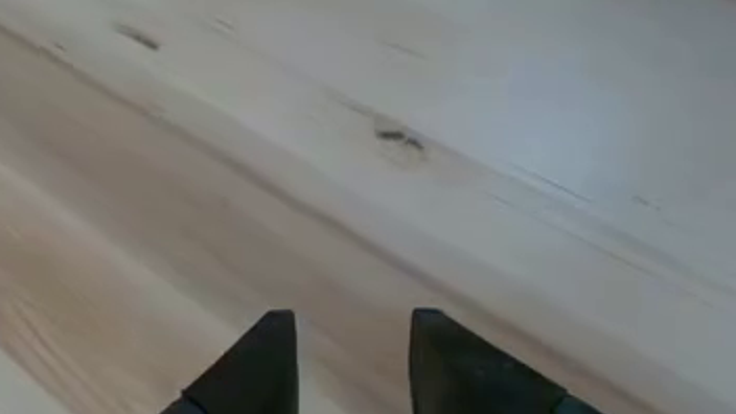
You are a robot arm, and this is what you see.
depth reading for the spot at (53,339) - 171 millimetres
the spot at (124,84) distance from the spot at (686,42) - 132 millimetres
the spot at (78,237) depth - 173 millimetres
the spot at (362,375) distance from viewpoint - 149 millimetres
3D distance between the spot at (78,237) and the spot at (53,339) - 28 millimetres
